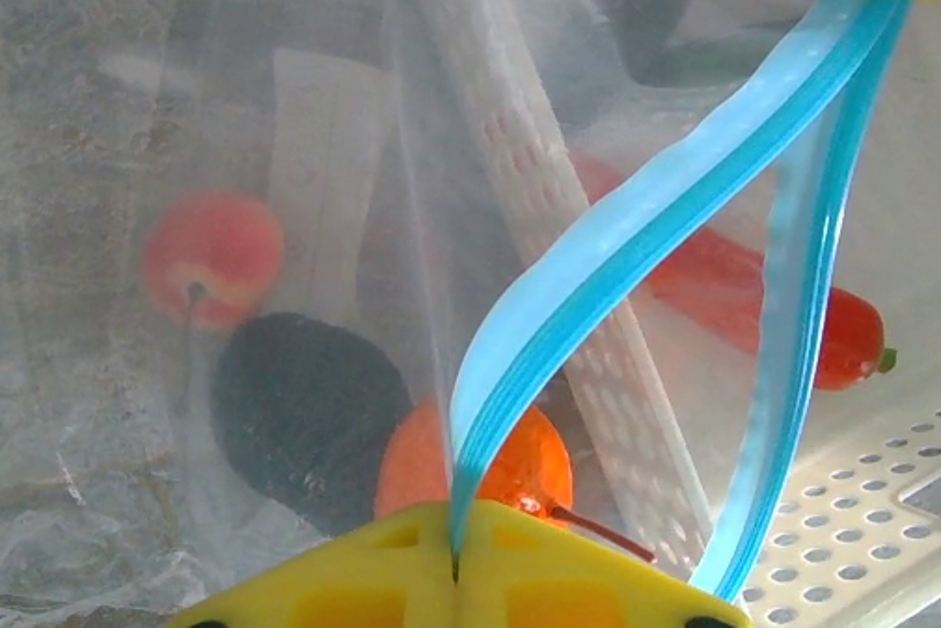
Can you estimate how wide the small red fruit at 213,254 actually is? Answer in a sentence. The physical width of the small red fruit at 213,254 comes out to 4.5cm.
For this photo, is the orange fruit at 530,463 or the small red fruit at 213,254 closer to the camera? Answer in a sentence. The nearer to the camera, of the orange fruit at 530,463 and the small red fruit at 213,254, is the orange fruit.
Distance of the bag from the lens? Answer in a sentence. From the lens, the bag is about 24.9cm away.
